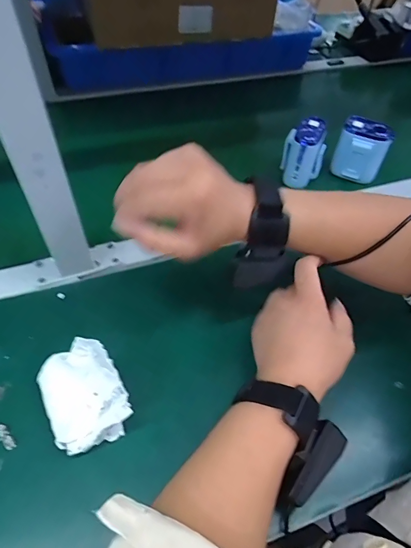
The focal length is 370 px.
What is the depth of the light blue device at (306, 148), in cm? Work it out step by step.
Opposite edges: (313, 116), (296, 189)
Physical size ≈ 11.0 cm
Size in pixels = √((313 - 296)² + (189 - 116)²) = 75 px
Depth = focal length × physical size / size in pixels = 370 × 11.0 / 75 = 54.3 cm
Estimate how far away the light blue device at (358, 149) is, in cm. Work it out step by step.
Opposite edges: (373, 120), (351, 181)
Physical size ≈ 9.7 cm
Size in pixels = √((373 - 351)² + (181 - 120)²) = 65 px
Depth = focal length × physical size / size in pixels = 370 × 9.7 / 65 = 55.2 cm
